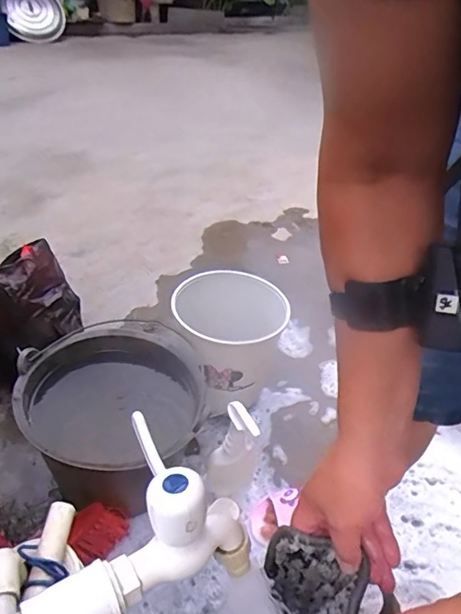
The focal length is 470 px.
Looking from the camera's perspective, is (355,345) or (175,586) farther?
(175,586)

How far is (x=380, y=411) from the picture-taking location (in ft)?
1.148

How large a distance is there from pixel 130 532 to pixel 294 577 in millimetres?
498

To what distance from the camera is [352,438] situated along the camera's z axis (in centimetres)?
35.0

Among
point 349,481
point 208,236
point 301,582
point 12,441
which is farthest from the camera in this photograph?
point 208,236

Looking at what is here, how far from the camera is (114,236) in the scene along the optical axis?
161.5cm

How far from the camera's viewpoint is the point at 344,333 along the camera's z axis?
14.18 inches

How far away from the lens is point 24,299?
0.947 m

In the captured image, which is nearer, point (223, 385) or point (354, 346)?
point (354, 346)

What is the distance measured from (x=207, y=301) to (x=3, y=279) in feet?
1.350

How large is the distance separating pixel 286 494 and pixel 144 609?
31.2 cm

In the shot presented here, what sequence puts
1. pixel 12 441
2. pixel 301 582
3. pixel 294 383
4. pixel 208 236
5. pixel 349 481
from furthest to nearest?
pixel 208 236 → pixel 294 383 → pixel 12 441 → pixel 301 582 → pixel 349 481

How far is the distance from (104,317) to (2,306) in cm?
38.5

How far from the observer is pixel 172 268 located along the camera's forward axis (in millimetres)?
1493

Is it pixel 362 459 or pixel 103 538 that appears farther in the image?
pixel 103 538

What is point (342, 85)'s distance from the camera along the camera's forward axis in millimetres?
294

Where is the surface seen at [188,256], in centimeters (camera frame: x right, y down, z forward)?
(-13.9, -16.6, 155.7)

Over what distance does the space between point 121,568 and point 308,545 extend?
195 mm

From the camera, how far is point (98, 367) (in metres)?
0.863

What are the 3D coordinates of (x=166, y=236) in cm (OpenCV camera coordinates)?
(-22.4, -24.8, 165.0)

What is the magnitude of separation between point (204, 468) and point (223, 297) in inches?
14.00

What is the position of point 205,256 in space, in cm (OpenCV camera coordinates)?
(-8.3, -17.1, 158.3)

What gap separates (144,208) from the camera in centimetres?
180.1
